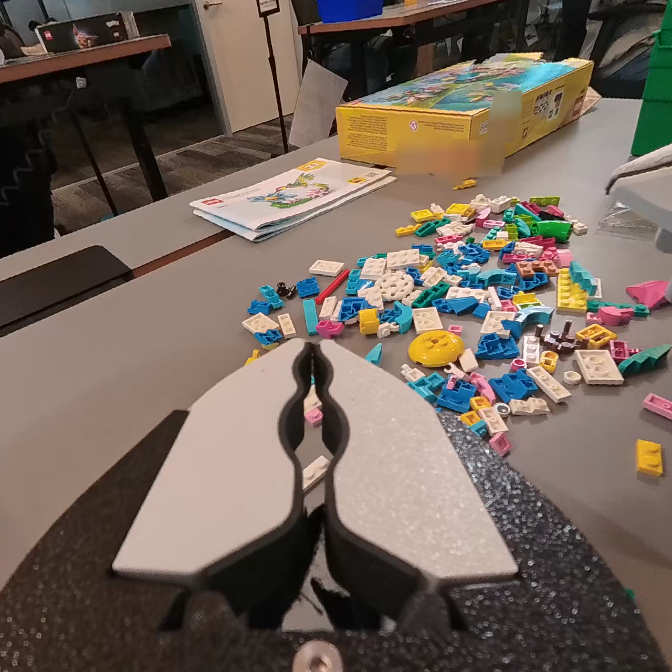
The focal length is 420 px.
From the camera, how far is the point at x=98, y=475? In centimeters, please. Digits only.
20.4
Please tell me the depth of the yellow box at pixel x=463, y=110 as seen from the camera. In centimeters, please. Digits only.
45.4
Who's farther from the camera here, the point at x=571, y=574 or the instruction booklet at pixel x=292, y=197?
instruction booklet at pixel x=292, y=197
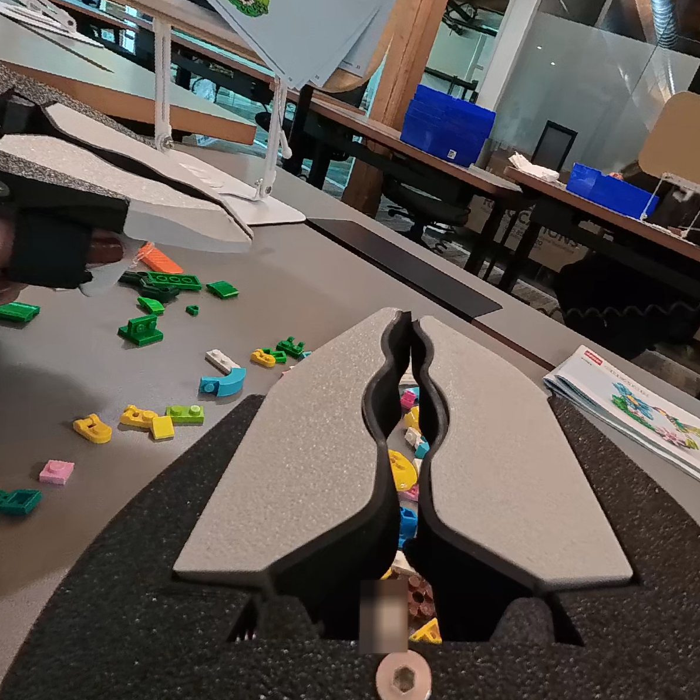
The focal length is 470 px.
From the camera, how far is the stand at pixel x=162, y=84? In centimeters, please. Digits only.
56.1
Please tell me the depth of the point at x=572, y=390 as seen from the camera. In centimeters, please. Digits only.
39.4
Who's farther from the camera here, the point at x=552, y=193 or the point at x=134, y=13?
point at x=134, y=13
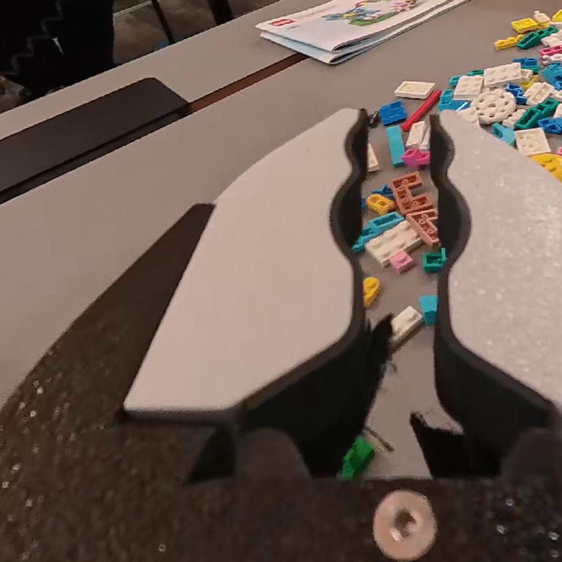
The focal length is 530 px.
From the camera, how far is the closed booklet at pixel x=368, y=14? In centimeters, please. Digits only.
45.1
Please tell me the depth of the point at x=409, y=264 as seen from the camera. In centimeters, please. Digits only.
23.3
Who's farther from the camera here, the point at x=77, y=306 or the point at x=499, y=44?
point at x=499, y=44
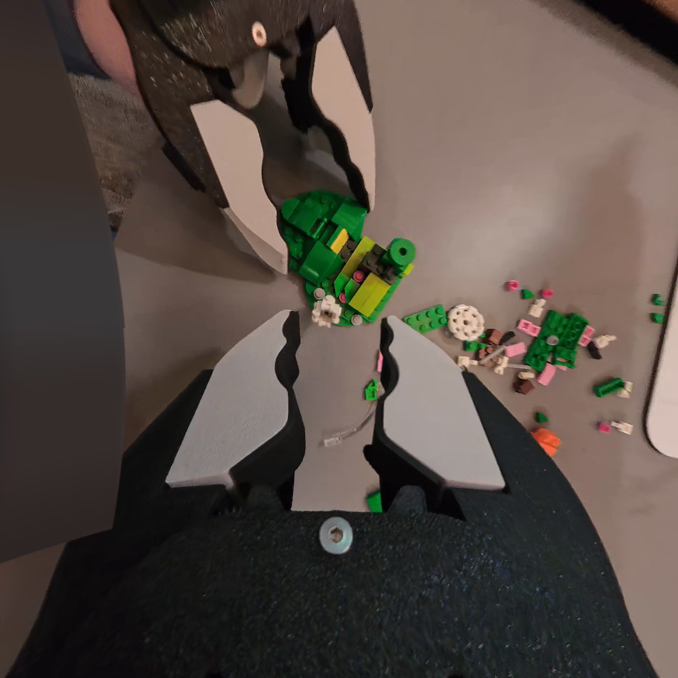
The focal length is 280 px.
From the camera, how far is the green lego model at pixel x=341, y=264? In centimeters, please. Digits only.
19.8
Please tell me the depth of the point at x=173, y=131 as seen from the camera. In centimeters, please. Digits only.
11.8
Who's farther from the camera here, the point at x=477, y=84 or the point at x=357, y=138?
point at x=477, y=84
